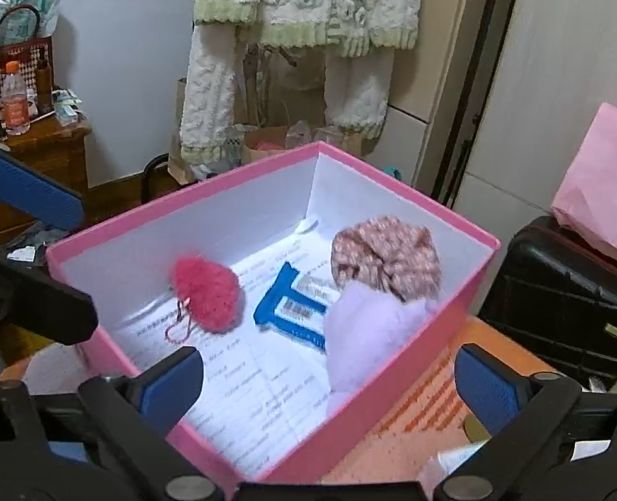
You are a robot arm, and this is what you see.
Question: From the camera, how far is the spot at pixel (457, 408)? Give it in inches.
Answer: About 14.4 in

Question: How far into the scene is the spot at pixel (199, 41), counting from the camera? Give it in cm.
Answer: About 91.5 cm

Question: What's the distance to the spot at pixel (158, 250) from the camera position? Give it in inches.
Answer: About 14.4 in

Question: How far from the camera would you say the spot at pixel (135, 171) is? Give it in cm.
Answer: About 162.4 cm

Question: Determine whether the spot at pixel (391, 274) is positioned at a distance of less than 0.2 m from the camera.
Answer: No

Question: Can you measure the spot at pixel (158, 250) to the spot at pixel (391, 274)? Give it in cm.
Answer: About 19.6 cm

